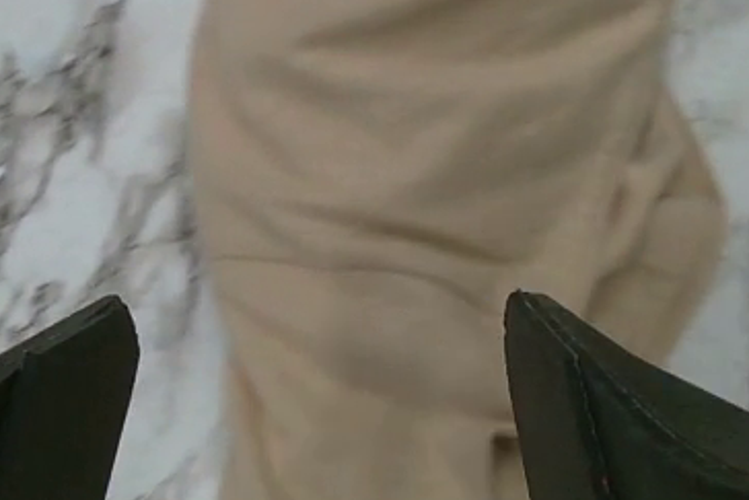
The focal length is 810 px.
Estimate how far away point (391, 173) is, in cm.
23.4
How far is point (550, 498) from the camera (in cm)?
12.1
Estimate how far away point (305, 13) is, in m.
0.240
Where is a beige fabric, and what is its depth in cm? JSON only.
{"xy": [439, 128], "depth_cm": 23.3}
